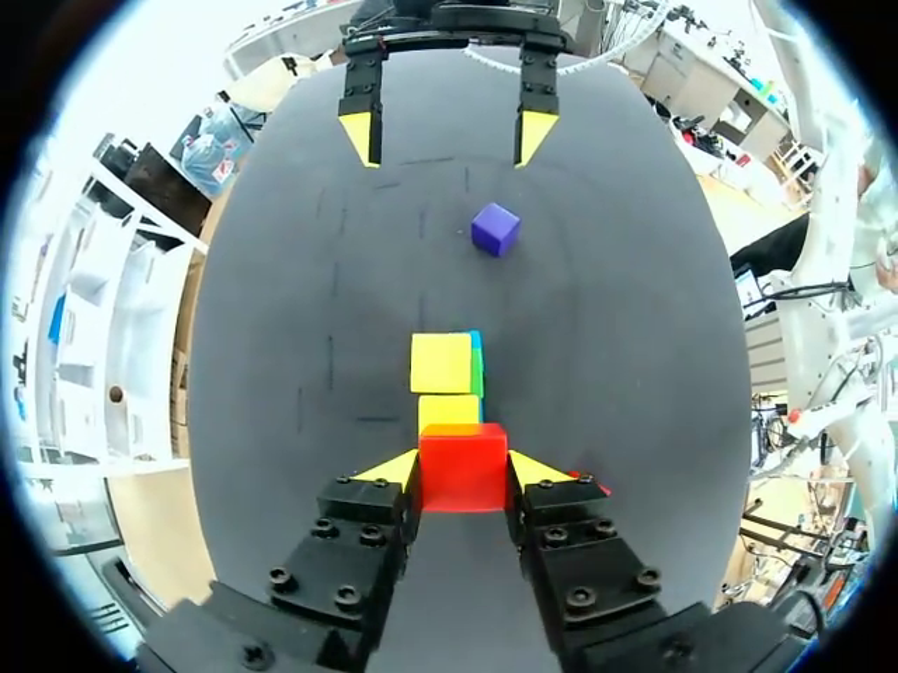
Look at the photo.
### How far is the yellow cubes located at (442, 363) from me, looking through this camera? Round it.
15 cm

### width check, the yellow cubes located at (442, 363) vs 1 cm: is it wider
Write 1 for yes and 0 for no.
1

